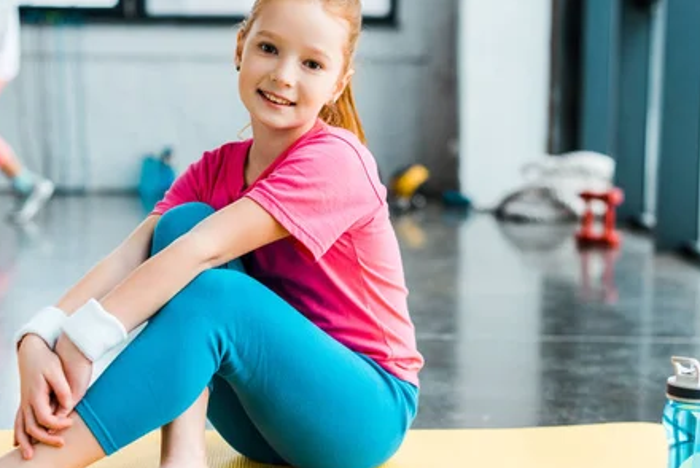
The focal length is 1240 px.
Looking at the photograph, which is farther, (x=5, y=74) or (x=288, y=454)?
(x=5, y=74)

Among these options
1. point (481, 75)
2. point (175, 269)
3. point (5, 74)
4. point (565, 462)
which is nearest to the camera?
point (175, 269)

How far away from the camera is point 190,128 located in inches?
274

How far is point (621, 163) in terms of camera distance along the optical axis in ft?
18.1

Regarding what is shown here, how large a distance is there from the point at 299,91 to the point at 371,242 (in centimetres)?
23

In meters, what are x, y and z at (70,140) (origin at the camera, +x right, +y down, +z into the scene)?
(-1.56, -0.52, 6.92)

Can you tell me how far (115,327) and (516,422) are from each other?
992mm

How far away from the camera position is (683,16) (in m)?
4.56

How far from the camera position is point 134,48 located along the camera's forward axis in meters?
6.89

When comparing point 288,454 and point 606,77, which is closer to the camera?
point 288,454

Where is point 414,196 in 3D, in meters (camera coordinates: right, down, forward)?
(0.35, -0.20, 6.68)

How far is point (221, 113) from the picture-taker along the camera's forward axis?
697 cm

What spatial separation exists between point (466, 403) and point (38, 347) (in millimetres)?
1096

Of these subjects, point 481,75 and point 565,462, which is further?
point 481,75

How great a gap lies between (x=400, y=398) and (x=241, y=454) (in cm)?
33

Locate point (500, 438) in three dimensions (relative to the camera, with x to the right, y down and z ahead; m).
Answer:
(0.26, 0.35, 2.11)

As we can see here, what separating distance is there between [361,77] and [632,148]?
197 cm

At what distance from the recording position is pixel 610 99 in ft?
19.8

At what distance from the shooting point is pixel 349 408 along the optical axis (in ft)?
5.54

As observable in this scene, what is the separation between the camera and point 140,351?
59.7 inches

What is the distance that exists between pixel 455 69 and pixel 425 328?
13.3 feet

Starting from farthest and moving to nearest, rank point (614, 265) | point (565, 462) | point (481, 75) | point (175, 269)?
point (481, 75) → point (614, 265) → point (565, 462) → point (175, 269)

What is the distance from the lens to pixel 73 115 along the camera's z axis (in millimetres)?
6908
